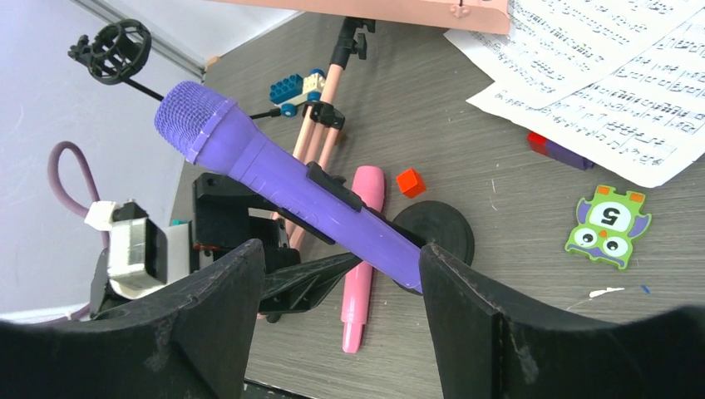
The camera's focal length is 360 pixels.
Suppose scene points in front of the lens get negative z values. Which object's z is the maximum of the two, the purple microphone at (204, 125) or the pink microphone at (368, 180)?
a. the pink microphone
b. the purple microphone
b
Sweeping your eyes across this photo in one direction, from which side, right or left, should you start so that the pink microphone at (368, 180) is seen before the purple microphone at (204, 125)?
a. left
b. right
b
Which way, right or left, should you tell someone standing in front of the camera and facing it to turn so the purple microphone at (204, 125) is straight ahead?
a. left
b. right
b
